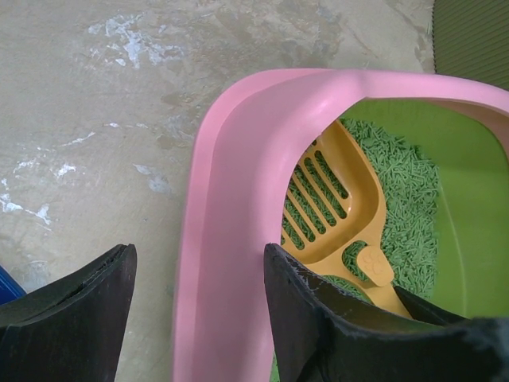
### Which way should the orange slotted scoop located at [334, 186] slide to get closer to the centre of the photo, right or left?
left

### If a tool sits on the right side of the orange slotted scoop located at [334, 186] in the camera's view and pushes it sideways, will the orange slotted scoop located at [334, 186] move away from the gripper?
no

